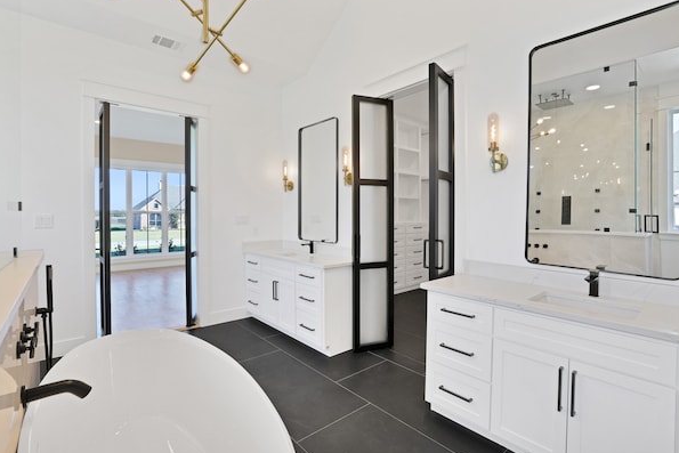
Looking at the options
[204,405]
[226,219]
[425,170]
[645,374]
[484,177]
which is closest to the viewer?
[645,374]

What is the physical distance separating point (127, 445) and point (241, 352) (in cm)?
154

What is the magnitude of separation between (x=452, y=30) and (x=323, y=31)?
5.50ft

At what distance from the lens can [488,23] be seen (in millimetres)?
2399

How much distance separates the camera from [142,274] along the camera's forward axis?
7486 millimetres

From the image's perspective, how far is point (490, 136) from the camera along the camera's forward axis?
2369mm

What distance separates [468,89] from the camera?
2.53 m

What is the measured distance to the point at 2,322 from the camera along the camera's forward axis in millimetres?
741

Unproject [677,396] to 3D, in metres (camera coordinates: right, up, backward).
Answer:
(1.32, -0.66, -1.30)

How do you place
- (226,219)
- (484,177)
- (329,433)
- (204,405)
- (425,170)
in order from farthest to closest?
(425,170), (226,219), (484,177), (329,433), (204,405)

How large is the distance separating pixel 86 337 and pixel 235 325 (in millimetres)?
1397

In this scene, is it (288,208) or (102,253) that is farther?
(288,208)

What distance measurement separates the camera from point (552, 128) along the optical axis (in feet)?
7.01

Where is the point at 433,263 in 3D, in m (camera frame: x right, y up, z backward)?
(0.64, -0.25, -2.29)

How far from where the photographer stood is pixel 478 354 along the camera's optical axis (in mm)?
1890

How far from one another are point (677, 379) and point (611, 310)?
497 millimetres

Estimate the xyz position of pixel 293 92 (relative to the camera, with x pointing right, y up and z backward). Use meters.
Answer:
(-0.58, 1.71, -4.34)

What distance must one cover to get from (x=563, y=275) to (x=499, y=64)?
1.49 metres

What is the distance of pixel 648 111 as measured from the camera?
180 centimetres

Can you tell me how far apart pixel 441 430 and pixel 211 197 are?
10.7 feet

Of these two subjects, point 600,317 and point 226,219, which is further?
point 226,219

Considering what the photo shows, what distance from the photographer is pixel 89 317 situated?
10.6 ft

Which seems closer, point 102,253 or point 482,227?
point 482,227
